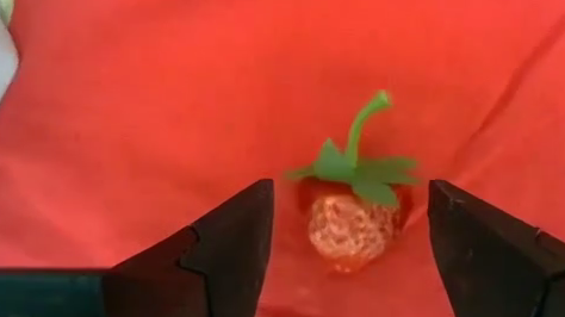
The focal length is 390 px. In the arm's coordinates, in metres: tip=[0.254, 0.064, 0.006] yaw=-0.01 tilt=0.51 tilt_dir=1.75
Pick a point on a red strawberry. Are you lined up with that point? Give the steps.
Red strawberry: at (349, 225)
Going straight down, the gripper lands at: (350, 198)
Error right in the picture ≈ 0.000 m
Error up in the picture ≈ -0.008 m
Picture right, in the arm's axes = (cos(yaw), sin(yaw)) = (cos(-0.01), sin(-0.01)) = (1.000, -0.010)
Picture up, in the arm's axes = (-sin(yaw), cos(yaw)) = (0.010, 1.000)
Move = error right · picture right + error up · picture up = 0.000 · (1.000, -0.010) + (-0.008) · (0.010, 1.000) = (0.000, -0.008) m
Target = tip + move = (0.254, 0.064) + (0.000, -0.008) = (0.254, 0.056) m
Length of the move = √(0.000² + (-0.008)²) = 0.008 m
Lined up (within 0.02 m)? 0.008 < 0.02, so yes
